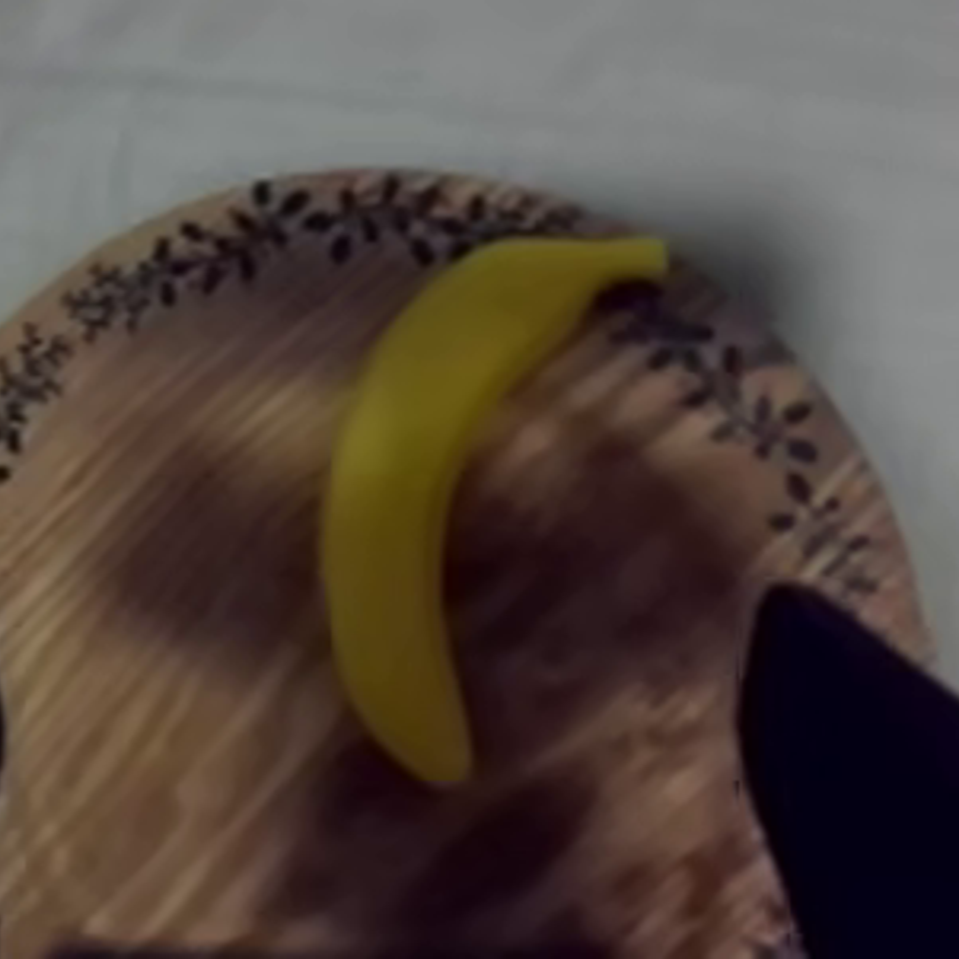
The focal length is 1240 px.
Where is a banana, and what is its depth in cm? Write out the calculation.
Position in the image: (431, 492)
Opposite edges: (360, 711), (545, 236)
Apparent size = √((545 - 360)² + (711 - 236)²) = 510 px
Physical size ≈ 12.8 cm
Depth = focal length × physical size / apparent size = 1240 × 12.8 / 510 = 31.1 cm
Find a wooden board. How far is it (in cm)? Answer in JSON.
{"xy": [125, 591], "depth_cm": 33.8}
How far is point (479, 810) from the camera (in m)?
0.317
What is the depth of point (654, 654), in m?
0.316
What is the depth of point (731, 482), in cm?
31.5
